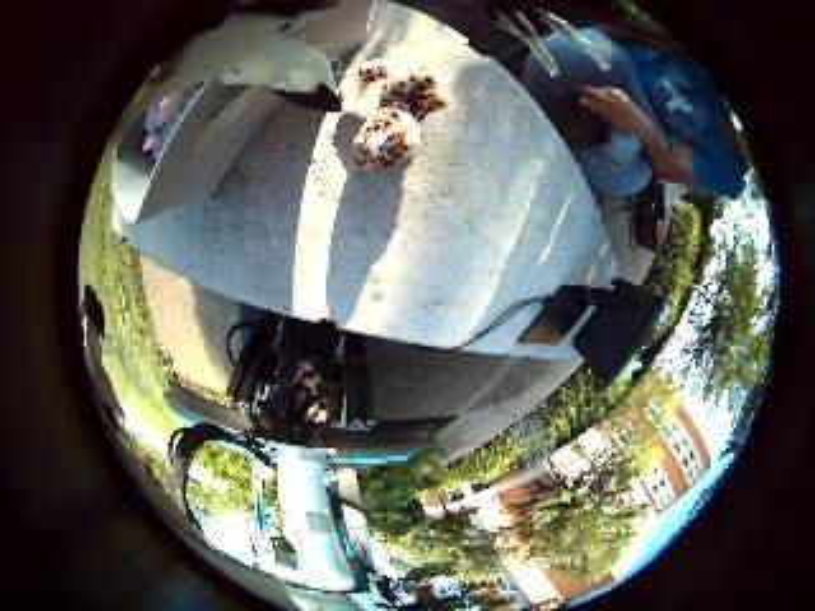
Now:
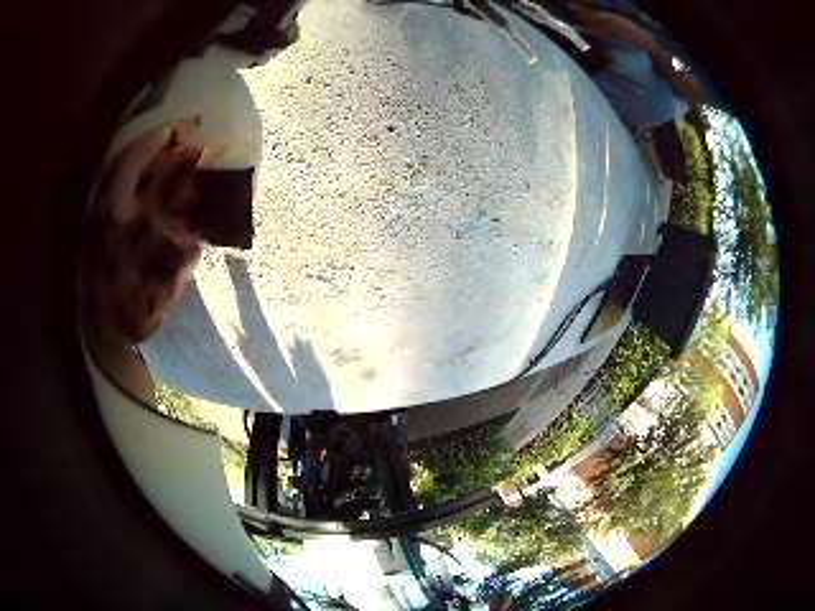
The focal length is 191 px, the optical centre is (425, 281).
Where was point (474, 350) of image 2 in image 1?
[443, 305]
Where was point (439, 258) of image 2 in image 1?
[440, 238]
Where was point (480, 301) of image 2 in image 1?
[453, 271]
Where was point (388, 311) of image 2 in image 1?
[406, 257]
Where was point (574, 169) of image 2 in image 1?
[529, 214]
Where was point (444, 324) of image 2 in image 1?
[431, 277]
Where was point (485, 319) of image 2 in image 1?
[453, 284]
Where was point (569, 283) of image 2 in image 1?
[512, 284]
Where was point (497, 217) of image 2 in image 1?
[475, 228]
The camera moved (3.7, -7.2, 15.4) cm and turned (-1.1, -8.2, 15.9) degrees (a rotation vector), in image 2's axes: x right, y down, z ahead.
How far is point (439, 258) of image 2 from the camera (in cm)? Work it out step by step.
Match in image 1: (440, 238)
Lens distortion: small
Corrected for the turn = (440, 238) rotated by (1.1, 8.2, -15.9) degrees = (454, 227)
Parallax in y = 227 - 258 = -31 px
Pixels from centre = 227 - 281 = -54 px
Depth = (focal length × move down - pixels from centre × move ahead) / parallax = (191 × (-7.2) - (-54) × 15.4) / (-31) = (-1375.2 - (-831.6)) / (-31) = -543.6 / (-31) = 17.5 cm
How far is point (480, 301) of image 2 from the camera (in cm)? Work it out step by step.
Match in image 1: (453, 271)
Lens distortion: small
Corrected for the turn = (453, 271) rotated by (1.1, 8.2, -15.9) degrees = (477, 256)
Parallax in y = 256 - 301 = -45 px
Pixels from centre = 256 - 281 = -25 px
Depth = (focal length × move down - pixels from centre × move ahead) / parallax = (191 × (-7.2) - (-25) × 15.4) / (-45) = (-1375.2 - (-385)) / (-45) = -990.2 / (-45) = 22.0 cm
